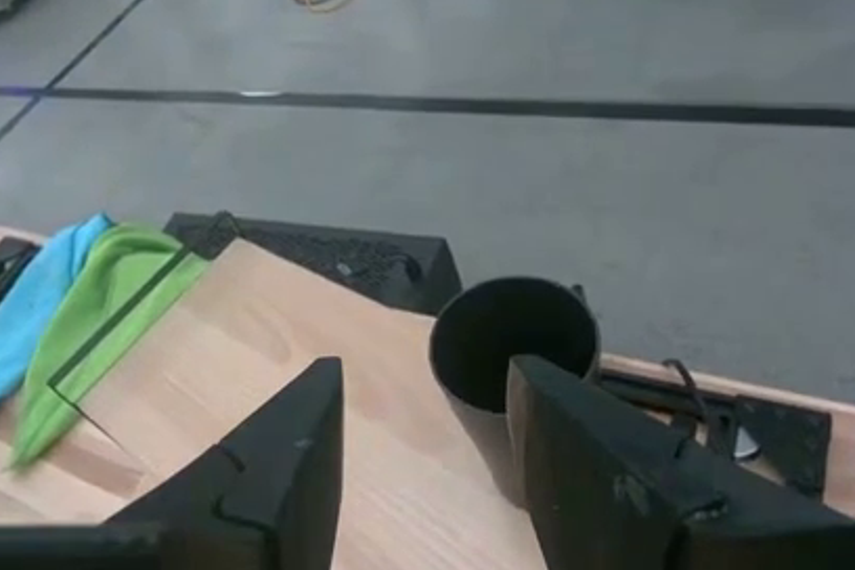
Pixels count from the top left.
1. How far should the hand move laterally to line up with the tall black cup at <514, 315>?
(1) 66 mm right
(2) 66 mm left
1
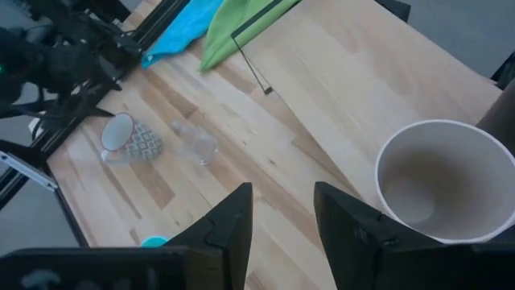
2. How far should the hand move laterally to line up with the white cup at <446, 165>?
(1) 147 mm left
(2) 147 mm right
2
